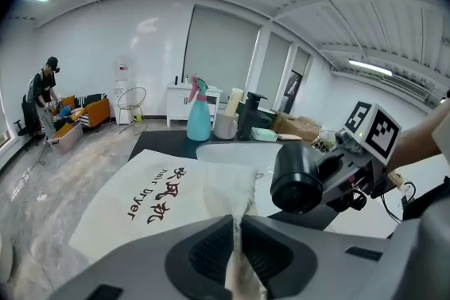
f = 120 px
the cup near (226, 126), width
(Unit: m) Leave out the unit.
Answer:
0.079
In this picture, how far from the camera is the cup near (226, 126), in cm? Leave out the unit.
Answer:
40.4
